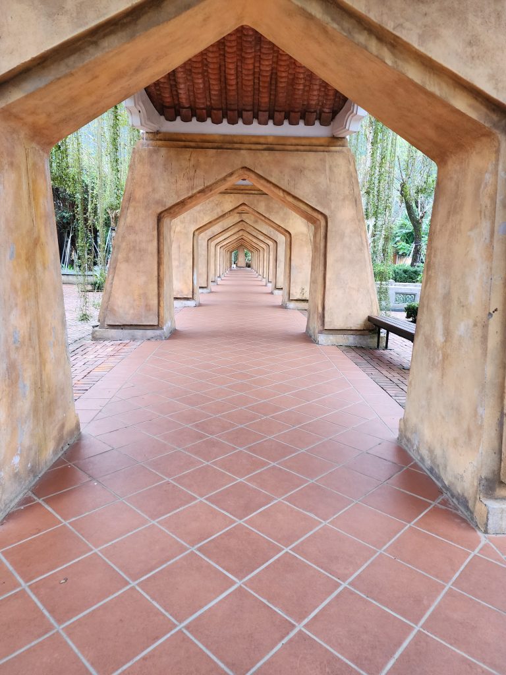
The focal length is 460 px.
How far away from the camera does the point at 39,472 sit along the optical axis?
3182mm

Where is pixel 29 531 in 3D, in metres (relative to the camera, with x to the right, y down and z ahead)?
(-1.24, 1.07, 2.56)

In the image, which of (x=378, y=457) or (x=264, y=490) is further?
(x=378, y=457)

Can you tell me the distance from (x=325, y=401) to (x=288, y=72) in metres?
4.54

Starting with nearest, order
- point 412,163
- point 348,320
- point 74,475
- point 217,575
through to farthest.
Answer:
point 217,575
point 74,475
point 348,320
point 412,163

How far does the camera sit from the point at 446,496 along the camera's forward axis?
120 inches

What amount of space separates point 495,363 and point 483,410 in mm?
274

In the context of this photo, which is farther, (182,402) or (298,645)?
(182,402)

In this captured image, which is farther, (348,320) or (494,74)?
(348,320)

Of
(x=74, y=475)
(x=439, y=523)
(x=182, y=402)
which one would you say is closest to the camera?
(x=439, y=523)

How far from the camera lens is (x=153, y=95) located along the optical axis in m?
7.11

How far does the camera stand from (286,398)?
202 inches

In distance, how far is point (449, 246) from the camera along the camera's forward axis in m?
3.12

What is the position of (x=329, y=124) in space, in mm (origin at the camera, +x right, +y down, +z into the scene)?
(1339, -3738, 8133)

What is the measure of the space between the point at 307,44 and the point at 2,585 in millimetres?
3715

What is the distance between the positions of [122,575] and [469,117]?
3.02m

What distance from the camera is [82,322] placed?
34.7ft

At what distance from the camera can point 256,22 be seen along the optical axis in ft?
11.3

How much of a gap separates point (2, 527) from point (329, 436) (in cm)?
254

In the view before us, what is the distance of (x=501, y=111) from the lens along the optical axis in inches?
99.1

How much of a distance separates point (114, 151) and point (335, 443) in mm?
6954

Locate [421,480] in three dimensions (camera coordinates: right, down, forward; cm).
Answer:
(120, 101, 327)

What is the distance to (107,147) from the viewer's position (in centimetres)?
923
